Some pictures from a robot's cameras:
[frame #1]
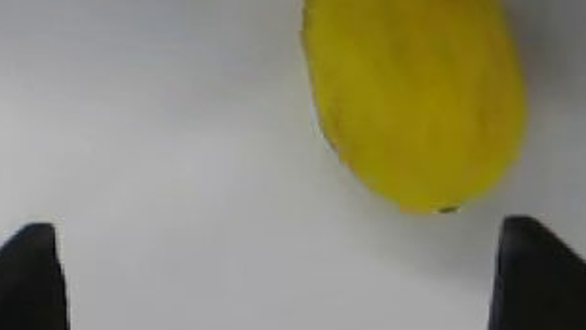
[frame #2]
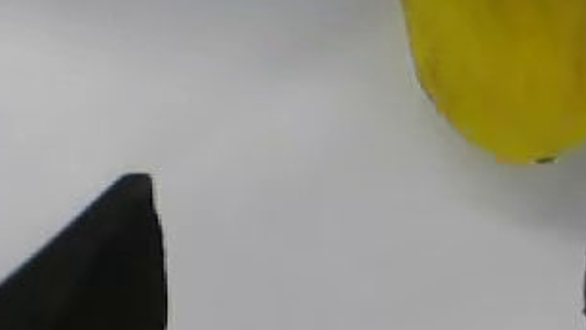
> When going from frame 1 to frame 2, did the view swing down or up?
Down.
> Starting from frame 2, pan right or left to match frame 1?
Right.
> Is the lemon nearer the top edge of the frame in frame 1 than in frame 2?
No.
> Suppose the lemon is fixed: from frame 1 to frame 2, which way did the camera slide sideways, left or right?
Left.
